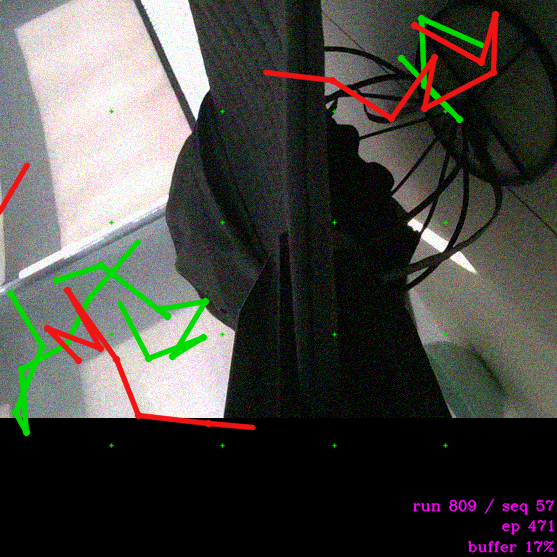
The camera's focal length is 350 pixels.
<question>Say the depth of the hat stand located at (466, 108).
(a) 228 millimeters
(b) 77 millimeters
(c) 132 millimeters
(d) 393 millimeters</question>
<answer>a</answer>
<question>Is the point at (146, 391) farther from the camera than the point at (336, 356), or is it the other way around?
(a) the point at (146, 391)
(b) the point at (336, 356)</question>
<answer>a</answer>
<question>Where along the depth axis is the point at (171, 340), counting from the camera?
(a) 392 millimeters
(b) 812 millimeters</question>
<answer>b</answer>
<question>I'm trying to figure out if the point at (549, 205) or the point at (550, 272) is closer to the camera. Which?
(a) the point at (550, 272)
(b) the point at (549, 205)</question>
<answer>b</answer>
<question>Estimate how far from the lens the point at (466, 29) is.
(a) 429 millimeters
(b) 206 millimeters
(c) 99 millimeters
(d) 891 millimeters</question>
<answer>b</answer>
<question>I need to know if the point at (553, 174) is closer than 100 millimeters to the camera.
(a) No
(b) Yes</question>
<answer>a</answer>
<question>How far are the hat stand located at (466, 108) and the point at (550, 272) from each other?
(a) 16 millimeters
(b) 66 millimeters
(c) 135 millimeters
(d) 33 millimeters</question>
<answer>c</answer>
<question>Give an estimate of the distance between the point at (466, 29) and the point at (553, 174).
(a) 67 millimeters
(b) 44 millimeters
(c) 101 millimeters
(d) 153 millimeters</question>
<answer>c</answer>
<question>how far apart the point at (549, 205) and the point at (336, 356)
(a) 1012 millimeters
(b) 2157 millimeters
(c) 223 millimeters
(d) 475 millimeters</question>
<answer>c</answer>
